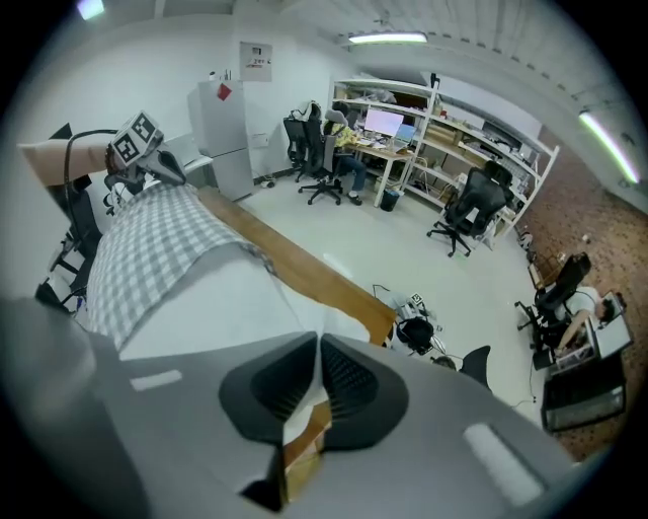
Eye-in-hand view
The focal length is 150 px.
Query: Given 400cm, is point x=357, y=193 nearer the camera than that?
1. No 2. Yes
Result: 2.
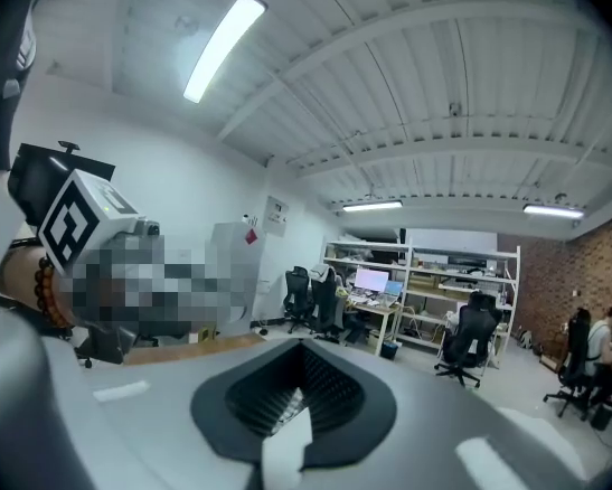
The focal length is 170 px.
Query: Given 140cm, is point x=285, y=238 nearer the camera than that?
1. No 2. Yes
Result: 1.
